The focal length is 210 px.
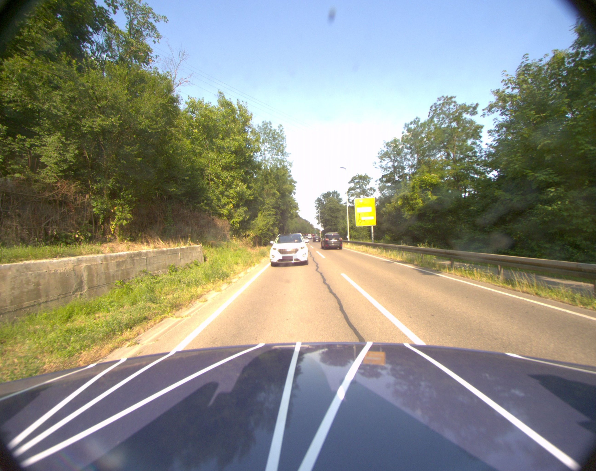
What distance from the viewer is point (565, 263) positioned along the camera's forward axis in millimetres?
7200

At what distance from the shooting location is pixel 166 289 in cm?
605

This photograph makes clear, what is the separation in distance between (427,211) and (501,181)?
15.6 ft

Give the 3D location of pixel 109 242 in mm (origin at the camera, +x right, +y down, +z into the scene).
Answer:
(-6388, 143, 7035)

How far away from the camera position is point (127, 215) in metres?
8.16

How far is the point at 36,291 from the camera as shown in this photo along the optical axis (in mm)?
3742

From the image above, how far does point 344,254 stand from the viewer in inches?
665

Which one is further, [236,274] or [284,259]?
[284,259]

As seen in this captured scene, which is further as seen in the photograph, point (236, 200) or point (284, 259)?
point (236, 200)

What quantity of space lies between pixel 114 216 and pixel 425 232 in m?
18.0

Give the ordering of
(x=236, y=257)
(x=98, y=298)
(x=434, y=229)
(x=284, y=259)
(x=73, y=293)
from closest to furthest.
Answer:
(x=73, y=293), (x=98, y=298), (x=284, y=259), (x=236, y=257), (x=434, y=229)

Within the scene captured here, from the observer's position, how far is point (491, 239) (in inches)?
395

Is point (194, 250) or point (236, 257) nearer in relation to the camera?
point (194, 250)

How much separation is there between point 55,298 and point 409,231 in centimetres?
1995

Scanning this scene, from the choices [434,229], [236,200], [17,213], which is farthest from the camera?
[236,200]

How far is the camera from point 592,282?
417cm

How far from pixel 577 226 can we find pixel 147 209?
1609 cm

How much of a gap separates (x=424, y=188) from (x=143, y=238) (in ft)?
59.8

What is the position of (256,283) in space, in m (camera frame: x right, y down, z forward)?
(-1.55, 1.64, 7.55)

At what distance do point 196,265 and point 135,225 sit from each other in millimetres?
2854

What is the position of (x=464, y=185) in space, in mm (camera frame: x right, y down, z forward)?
(21074, -6626, 26626)

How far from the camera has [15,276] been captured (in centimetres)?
350

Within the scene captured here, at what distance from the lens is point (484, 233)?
11652 millimetres
